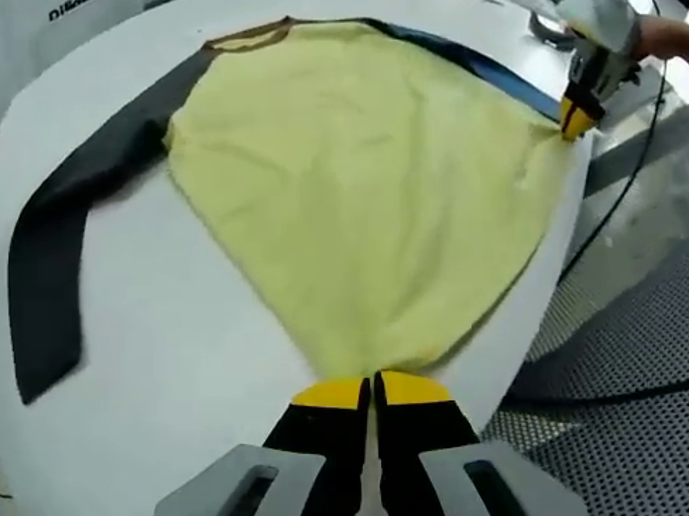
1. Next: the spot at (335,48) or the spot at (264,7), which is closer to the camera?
the spot at (335,48)
